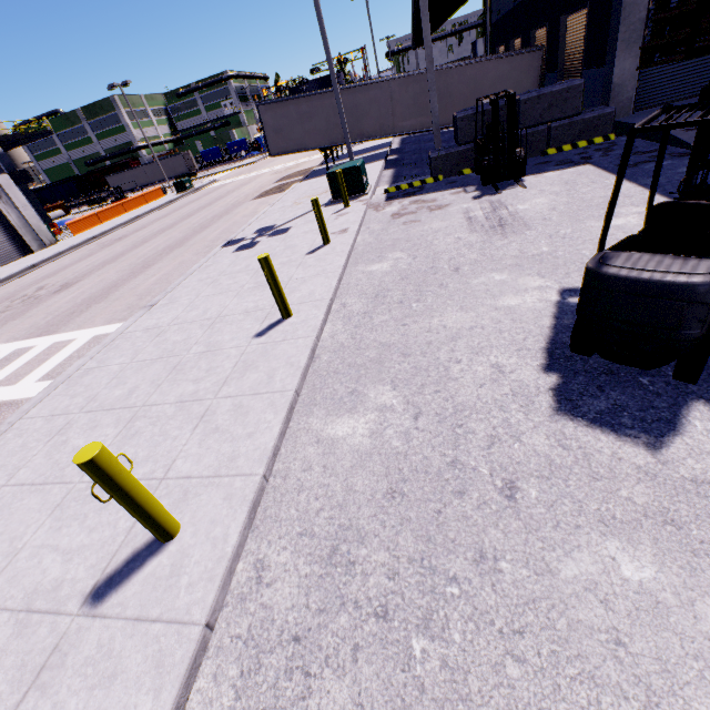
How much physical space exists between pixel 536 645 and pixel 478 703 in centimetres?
49

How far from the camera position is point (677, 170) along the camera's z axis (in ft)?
26.5

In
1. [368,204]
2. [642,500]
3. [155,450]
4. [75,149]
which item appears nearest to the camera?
[642,500]

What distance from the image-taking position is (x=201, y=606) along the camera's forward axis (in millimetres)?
2773

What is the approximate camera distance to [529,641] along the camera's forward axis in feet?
7.36

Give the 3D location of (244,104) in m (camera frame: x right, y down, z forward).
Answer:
(-24.58, -55.71, 79.06)

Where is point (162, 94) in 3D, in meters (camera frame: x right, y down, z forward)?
(-41.71, -56.38, 76.94)

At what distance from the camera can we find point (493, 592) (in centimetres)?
250

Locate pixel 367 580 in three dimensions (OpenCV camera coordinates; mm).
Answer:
(99, 1756, 2762)

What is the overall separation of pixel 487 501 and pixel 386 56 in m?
85.3

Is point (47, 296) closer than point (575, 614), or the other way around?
point (575, 614)

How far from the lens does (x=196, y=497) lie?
12.0 ft

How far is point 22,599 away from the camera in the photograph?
10.5 ft

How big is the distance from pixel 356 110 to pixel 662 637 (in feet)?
77.7

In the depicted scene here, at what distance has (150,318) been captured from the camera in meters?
8.34

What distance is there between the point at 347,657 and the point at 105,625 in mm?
1992

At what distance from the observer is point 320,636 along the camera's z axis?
254cm

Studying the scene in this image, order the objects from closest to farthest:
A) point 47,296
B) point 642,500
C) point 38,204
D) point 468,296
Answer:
point 642,500, point 468,296, point 47,296, point 38,204

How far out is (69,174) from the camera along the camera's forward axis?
74.1 meters

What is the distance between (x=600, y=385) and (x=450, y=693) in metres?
3.08

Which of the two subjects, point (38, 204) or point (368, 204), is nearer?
point (368, 204)

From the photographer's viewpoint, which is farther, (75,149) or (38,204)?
(75,149)

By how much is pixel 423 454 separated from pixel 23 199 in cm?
3409
